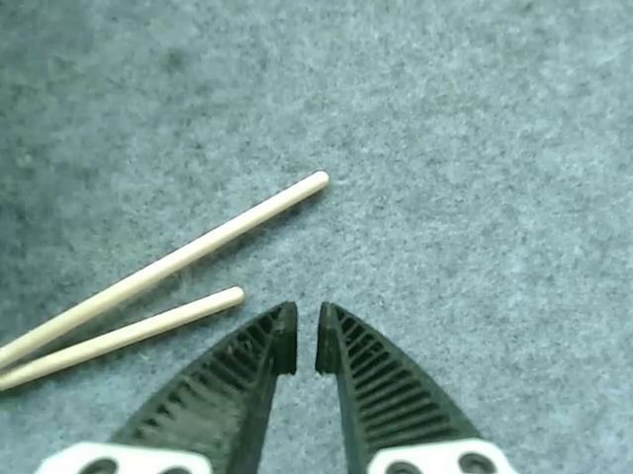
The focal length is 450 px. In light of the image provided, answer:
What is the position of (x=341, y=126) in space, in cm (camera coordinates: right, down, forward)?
(1.5, -5.4, 23.0)

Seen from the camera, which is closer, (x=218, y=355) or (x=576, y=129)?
(x=218, y=355)

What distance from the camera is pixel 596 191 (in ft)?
0.775

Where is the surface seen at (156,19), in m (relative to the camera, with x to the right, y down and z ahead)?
(-0.081, -0.110, 0.234)

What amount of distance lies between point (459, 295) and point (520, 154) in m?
0.080

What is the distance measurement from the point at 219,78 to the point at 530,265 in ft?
0.613

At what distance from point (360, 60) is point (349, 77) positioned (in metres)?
0.011

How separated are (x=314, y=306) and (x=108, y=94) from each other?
0.150 metres

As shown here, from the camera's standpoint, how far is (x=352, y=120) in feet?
0.757

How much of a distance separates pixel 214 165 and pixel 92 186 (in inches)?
2.36

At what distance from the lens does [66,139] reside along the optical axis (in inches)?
8.85

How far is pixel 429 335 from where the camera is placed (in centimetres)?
23.0

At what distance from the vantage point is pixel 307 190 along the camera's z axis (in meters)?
0.215

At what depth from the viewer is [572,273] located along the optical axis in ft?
0.768

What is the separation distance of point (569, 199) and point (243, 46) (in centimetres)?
18.7

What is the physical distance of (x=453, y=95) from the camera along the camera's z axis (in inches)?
9.25

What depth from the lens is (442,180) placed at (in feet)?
0.756

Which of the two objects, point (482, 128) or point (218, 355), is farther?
point (482, 128)

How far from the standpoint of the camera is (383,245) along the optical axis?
0.744 ft

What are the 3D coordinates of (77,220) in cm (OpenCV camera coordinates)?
(-11.4, -0.5, 21.9)
